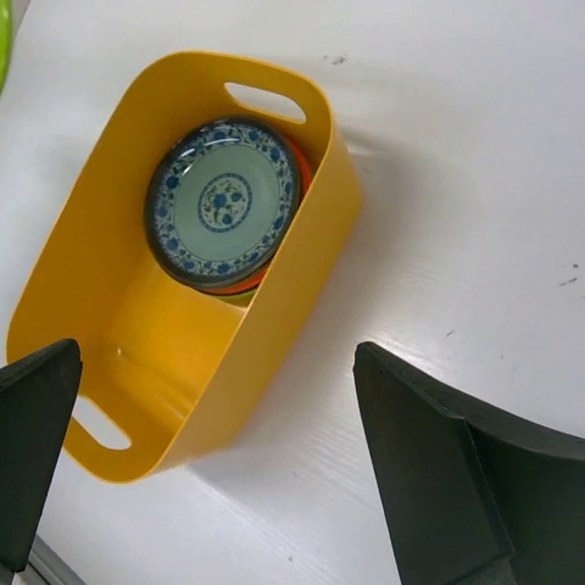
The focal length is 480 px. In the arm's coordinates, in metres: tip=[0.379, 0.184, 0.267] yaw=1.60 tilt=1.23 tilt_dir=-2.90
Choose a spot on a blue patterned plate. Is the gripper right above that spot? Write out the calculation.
Blue patterned plate: at (224, 194)
Spot straight below the gripper: (395, 399)
Offset right in the picture ≈ -0.117 m
Offset up in the picture ≈ 0.175 m
Picture right, in the arm's axes = (cos(yaw), sin(yaw)) = (cos(1.60), sin(1.60)) = (-0.029, 1.000)
Picture up, in the arm's axes = (-sin(yaw), cos(yaw)) = (-1.000, -0.029)
Move = offset right × picture right + offset up × picture up = -0.117 × (-0.029, 1.000) + 0.175 × (-1.000, -0.029) = (-0.172, -0.122) m
Goal = tip + move = (0.379, 0.184) + (-0.172, -0.122) = (0.207, 0.062) m
Length of the move = √((-0.172)² + (-0.122)²) = 0.211 m
Lined up (within 0.02 m)? 0.211 ≥ 0.02, so no
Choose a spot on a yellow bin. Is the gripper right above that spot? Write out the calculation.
Yellow bin: at (180, 362)
Spot straight below the gripper: (395, 399)
Offset right in the picture ≈ -0.193 m
Offset up in the picture ≈ 0.041 m
Picture right, in the arm's axes = (cos(yaw), sin(yaw)) = (cos(1.60), sin(1.60)) = (-0.029, 1.000)
Picture up, in the arm's axes = (-sin(yaw), cos(yaw)) = (-1.000, -0.029)
Move = offset right × picture right + offset up × picture up = -0.193 × (-0.029, 1.000) + 0.041 × (-1.000, -0.029) = (-0.035, -0.194) m
Goal = tip + move = (0.379, 0.184) + (-0.035, -0.194) = (0.344, -0.010) m
Length of the move = √((-0.035)² + (-0.194)²) = 0.197 m
Lined up (within 0.02 m)? 0.197 ≥ 0.02, so no
